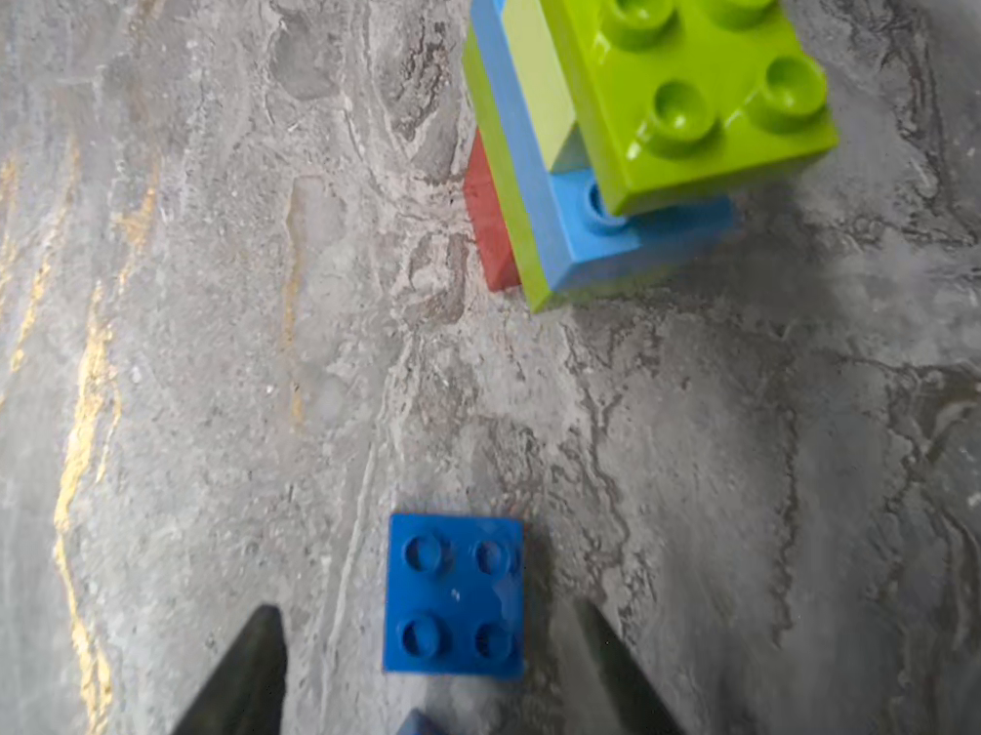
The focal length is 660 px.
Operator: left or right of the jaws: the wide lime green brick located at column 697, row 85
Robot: right
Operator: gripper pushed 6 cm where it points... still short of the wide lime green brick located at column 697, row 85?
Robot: no
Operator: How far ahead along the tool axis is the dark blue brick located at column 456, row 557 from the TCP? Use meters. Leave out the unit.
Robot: 0.048
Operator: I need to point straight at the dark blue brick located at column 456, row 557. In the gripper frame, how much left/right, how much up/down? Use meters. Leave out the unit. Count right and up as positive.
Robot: 0.005, -0.037
